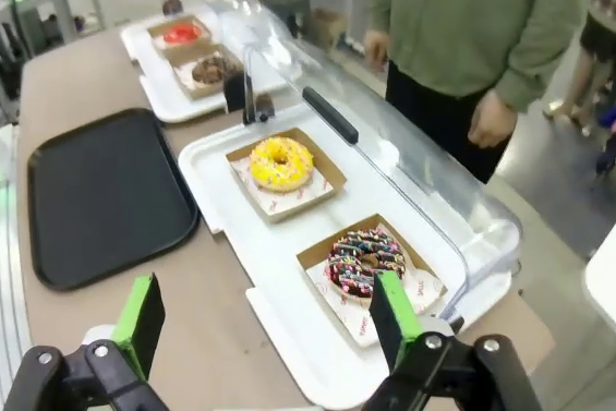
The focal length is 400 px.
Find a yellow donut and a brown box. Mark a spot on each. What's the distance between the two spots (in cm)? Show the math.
Yellow donut: at (280, 160), depth ≈ 57.4 cm
Brown box: at (292, 203), depth ≈ 53.7 cm
Gap across the image ≈ 6.0 cm
Depth gap = 57.4 − 53.7 = 3.7 cm
Total distance = √(gap across the image² + depth gap²) = √(6.0² + 3.7²) = 7.0 cm
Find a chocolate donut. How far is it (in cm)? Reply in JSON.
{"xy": [362, 253], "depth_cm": 46.2}
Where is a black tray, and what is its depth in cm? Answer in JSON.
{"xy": [112, 204], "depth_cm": 55.8}
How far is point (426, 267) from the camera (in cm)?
44.3
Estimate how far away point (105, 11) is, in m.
2.879
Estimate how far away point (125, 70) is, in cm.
82.7
